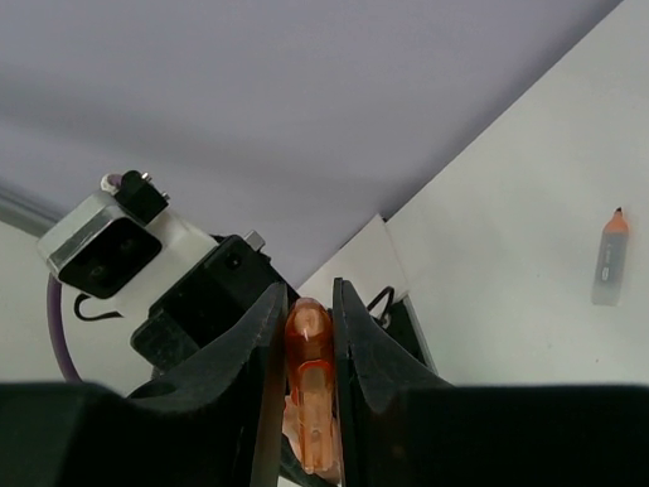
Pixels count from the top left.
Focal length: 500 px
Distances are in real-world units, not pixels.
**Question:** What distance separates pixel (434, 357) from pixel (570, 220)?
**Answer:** about 0.223 metres

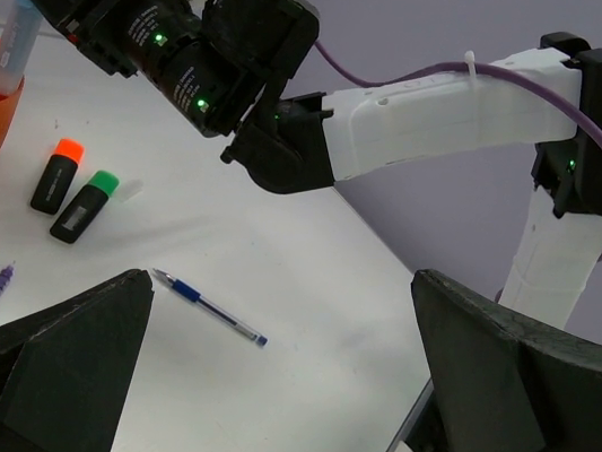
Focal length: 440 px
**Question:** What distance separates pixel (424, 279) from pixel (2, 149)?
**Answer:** about 0.453 metres

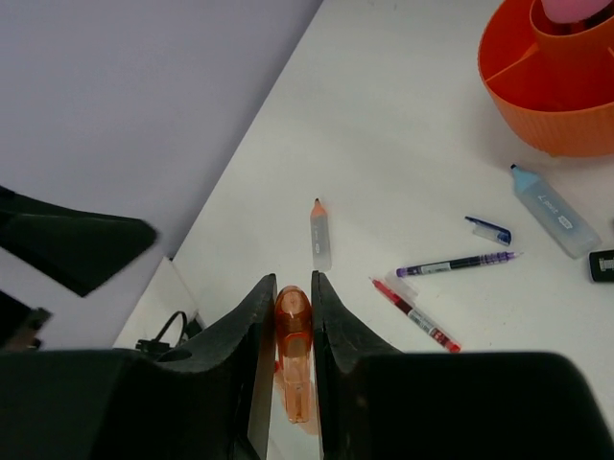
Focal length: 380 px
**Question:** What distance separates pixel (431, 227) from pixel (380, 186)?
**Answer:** about 0.089 metres

